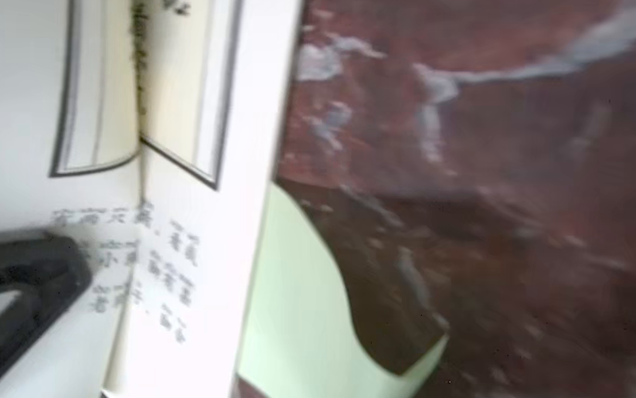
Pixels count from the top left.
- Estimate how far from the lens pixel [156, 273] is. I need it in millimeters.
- About 149 millimeters from the camera.
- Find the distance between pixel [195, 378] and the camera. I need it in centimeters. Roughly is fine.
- The depth is 15 centimeters.
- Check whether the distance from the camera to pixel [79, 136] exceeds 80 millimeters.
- yes
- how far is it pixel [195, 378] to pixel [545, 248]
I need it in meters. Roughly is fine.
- It's about 0.10 meters.
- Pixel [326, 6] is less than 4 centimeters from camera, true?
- no
